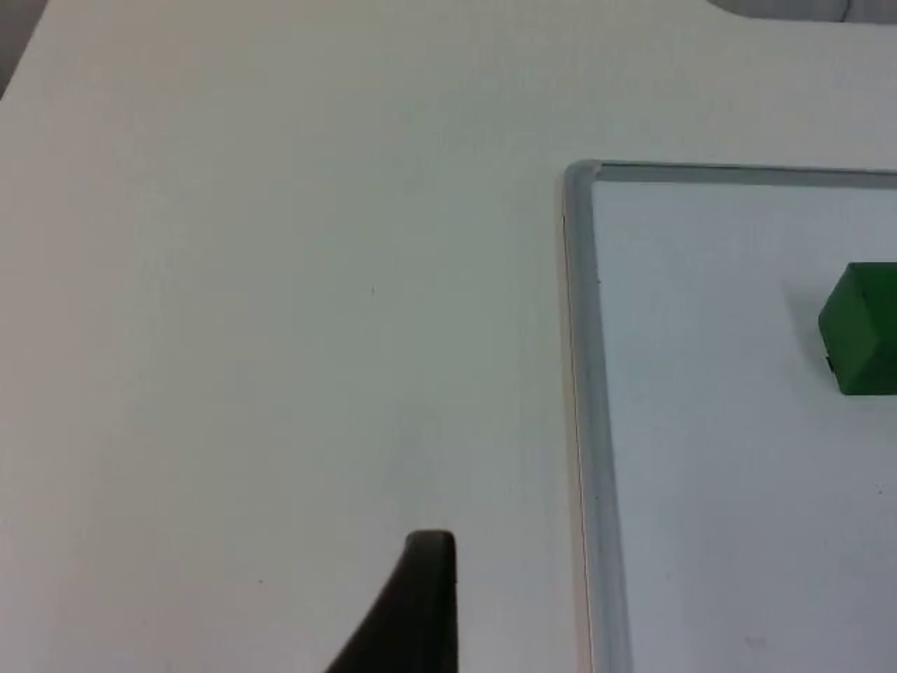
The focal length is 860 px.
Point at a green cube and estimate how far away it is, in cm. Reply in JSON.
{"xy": [862, 328], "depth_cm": 42.3}
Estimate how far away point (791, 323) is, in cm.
47.7
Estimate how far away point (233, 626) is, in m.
0.373
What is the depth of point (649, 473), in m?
0.422
